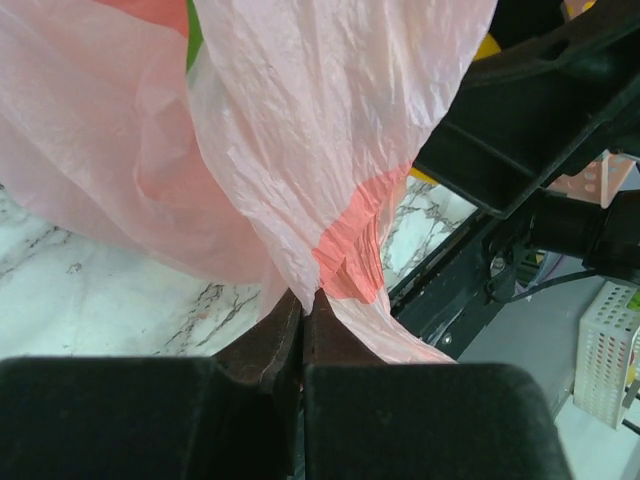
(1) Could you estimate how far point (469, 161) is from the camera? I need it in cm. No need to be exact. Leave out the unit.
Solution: 16
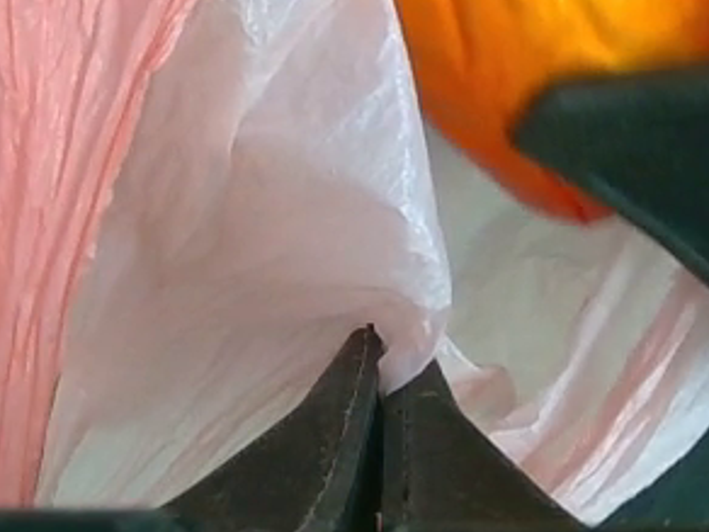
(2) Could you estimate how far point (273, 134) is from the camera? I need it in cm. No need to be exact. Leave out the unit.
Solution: 15
